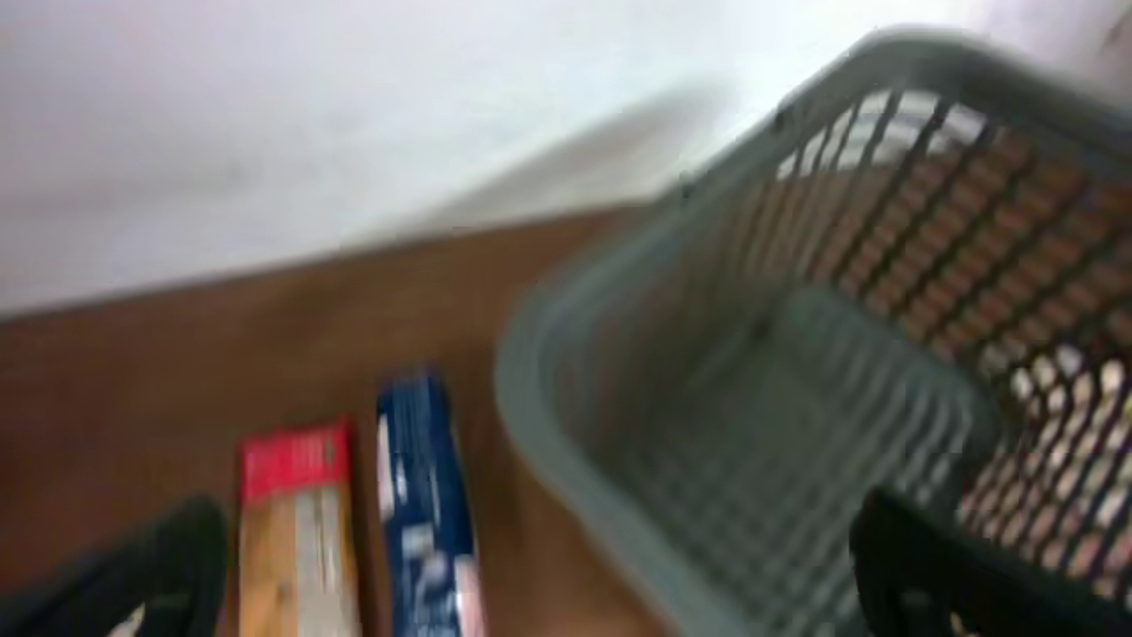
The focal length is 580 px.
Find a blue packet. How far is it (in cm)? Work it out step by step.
Position in the image: (421, 501)
Edges: (381, 513), (465, 503)
Apparent size = √((465 − 381)² + (513 − 503)²) = 85 px
Physical size ≈ 6.4 cm
Depth = focal length × physical size ÷ apparent size = 580 × 6.4 ÷ 85 = 43.7 cm
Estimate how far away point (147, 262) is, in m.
0.584
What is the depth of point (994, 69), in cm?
41.1
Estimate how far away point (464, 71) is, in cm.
50.2
